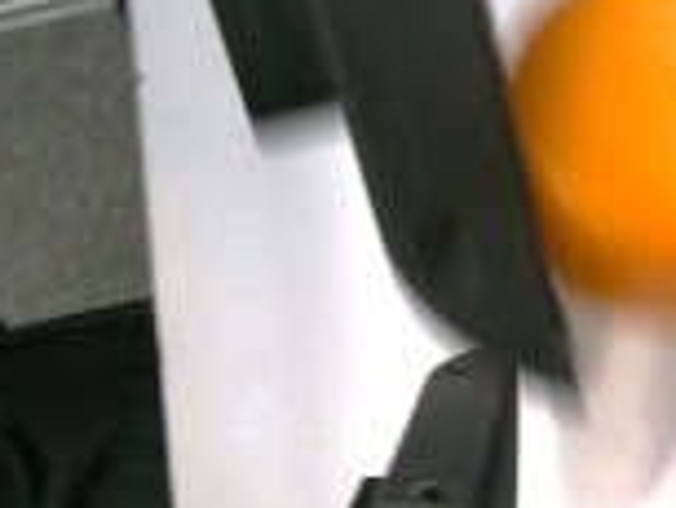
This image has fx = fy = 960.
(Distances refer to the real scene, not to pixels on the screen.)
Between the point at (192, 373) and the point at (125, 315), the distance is 23.5 centimetres.
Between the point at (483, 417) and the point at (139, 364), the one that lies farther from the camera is the point at (139, 364).
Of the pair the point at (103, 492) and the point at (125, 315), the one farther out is the point at (125, 315).
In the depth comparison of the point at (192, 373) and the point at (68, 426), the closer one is the point at (192, 373).
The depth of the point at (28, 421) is 39.4 centimetres.
